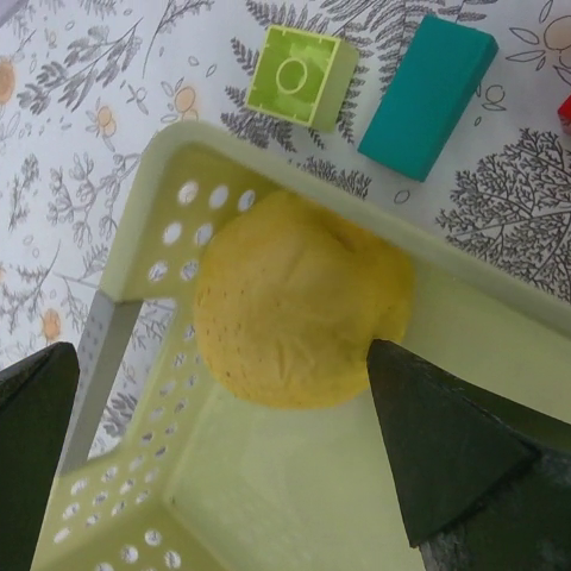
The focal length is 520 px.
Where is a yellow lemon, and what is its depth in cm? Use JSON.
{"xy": [306, 280], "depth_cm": 14.6}
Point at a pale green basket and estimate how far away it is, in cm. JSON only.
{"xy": [243, 487], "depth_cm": 24.8}
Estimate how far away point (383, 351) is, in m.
0.139
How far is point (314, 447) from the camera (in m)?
0.223
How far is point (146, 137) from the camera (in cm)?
26.6
